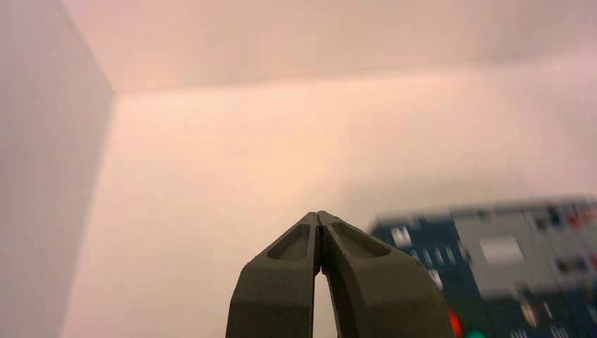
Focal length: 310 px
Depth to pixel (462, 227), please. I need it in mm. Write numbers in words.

Three hundred ninety-six millimetres

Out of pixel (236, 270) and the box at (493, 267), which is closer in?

The box at (493, 267)

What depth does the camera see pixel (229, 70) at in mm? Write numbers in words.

Five hundred eighty-seven millimetres

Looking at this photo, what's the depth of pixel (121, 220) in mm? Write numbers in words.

Four hundred eighty-seven millimetres

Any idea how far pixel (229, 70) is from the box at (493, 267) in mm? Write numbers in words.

Five hundred thirty-two millimetres

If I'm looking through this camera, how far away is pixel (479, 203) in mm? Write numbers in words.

Five hundred one millimetres

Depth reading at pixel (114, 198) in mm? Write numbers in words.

Five hundred seven millimetres

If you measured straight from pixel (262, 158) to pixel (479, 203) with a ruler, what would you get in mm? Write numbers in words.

Three hundred seventy-four millimetres

